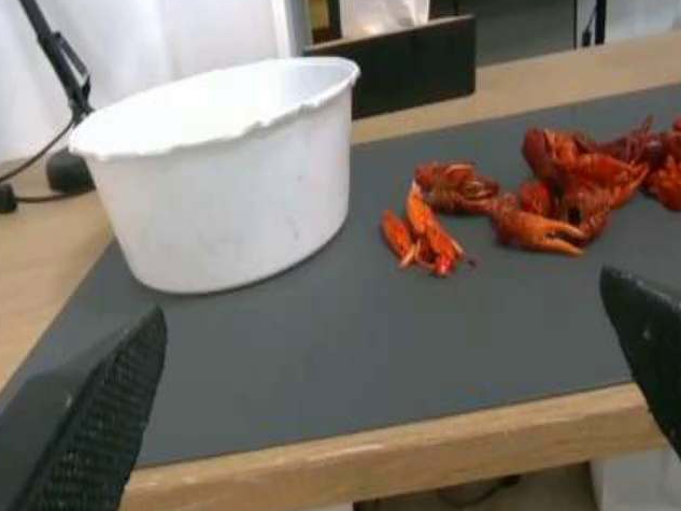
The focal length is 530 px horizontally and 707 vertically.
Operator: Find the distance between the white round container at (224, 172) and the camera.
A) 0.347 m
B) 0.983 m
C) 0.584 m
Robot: A)
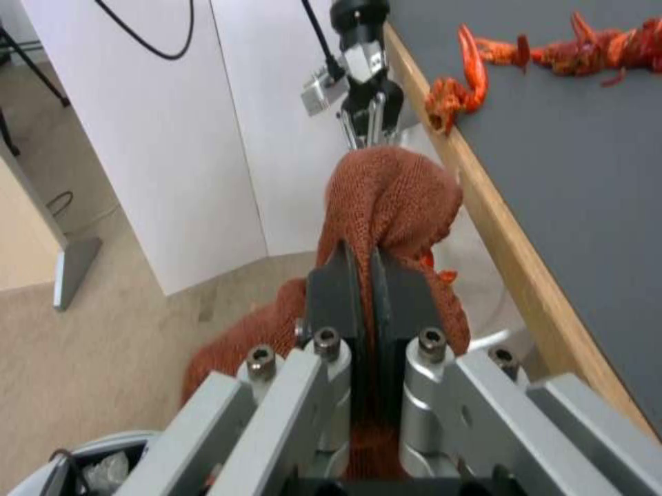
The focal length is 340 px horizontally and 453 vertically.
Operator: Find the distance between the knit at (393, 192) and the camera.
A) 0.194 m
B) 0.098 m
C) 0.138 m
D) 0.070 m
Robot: C)
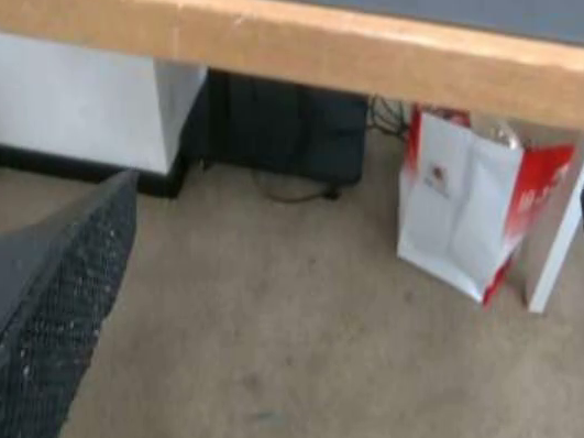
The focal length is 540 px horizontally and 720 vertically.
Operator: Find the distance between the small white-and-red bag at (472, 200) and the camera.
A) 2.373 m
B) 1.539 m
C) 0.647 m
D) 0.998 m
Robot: D)
